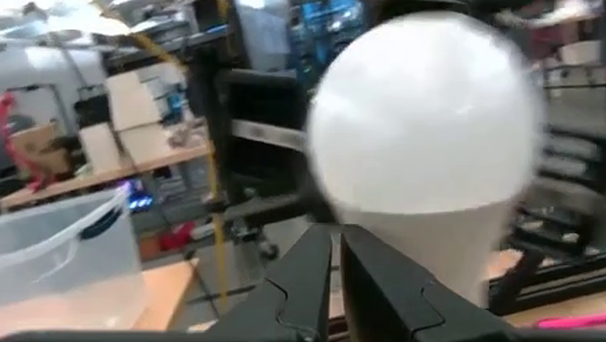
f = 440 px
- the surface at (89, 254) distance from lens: 75.8 cm
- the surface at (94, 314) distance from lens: 78.5 cm
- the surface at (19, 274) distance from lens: 65.7 cm
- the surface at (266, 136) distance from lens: 25.0 cm
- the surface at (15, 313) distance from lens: 68.7 cm
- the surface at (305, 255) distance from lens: 8.5 cm
